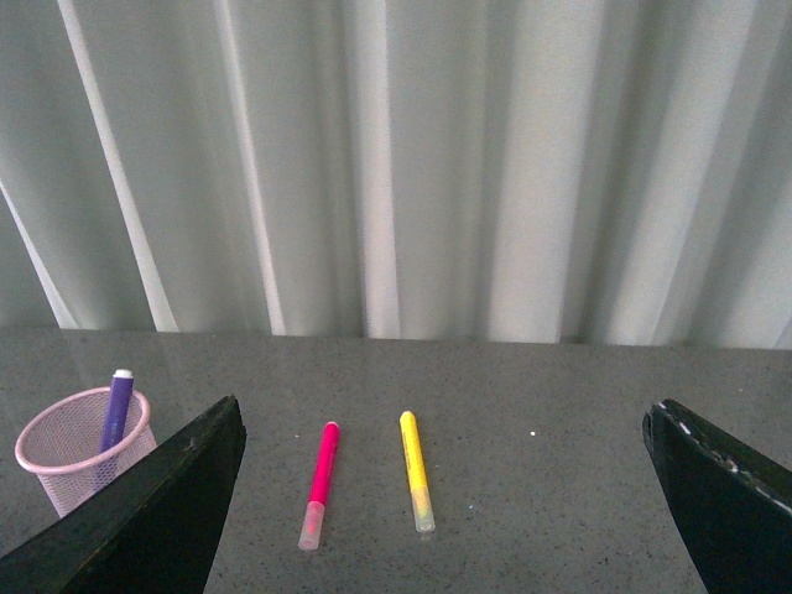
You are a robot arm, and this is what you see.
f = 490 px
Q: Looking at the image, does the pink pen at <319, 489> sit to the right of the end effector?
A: no
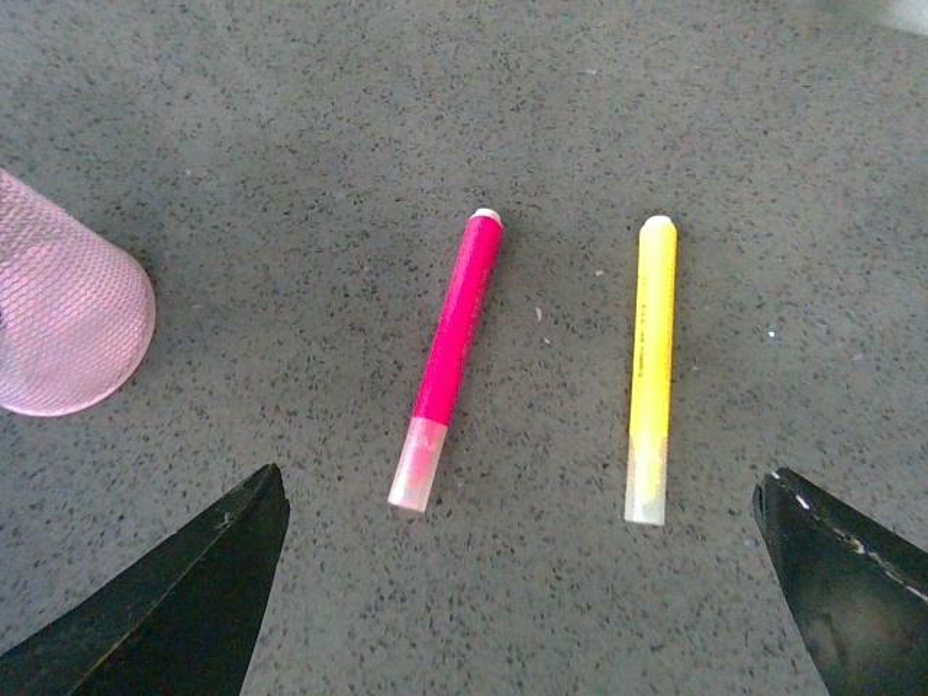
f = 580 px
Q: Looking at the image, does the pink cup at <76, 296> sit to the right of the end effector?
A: no
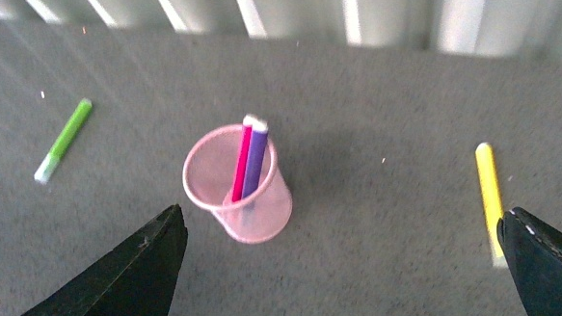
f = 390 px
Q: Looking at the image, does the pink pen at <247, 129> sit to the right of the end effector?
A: no
